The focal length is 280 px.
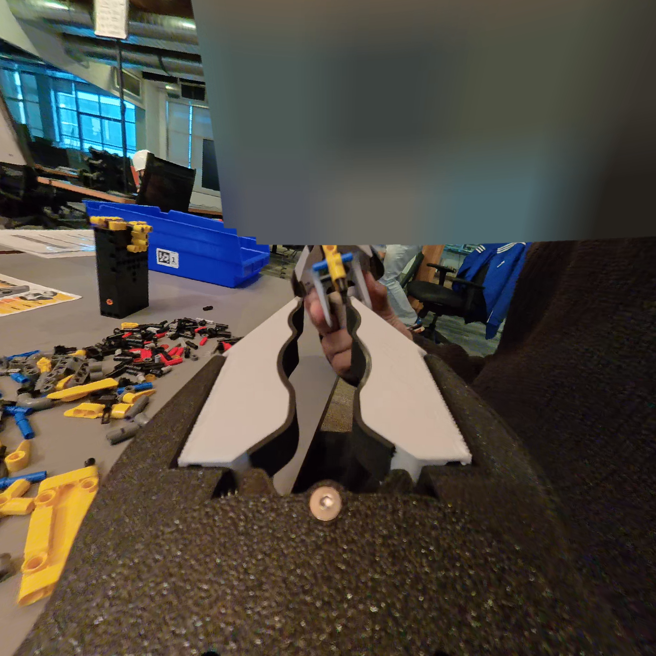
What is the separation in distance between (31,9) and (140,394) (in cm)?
761.1

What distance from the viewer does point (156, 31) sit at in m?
4.065

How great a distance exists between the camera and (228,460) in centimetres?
6.3

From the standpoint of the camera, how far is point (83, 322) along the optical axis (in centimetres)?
31.2

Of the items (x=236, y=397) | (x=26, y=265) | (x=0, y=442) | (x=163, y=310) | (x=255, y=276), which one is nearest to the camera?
(x=236, y=397)

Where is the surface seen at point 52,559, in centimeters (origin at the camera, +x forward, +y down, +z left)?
(12.0, 10.1, 12.0)

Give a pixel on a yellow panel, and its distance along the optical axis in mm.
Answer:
(53, 525), 131 mm

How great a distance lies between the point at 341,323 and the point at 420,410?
18.8 cm

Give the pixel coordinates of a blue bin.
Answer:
(206, 248)

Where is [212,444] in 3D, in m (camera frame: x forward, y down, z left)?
(0.066, 0.028, 0.028)

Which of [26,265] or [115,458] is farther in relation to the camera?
[26,265]

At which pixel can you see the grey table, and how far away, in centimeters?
(213, 305), 44.0 centimeters

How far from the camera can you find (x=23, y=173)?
9.166 feet

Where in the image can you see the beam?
(333,264)

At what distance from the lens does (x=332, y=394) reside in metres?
0.295

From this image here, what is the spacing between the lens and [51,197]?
9.640 feet

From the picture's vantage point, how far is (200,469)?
6.1 cm

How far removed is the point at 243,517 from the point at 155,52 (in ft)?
23.859

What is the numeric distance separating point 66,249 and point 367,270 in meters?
0.624

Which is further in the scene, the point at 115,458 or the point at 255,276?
the point at 255,276

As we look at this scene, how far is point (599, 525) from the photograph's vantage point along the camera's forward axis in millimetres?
122
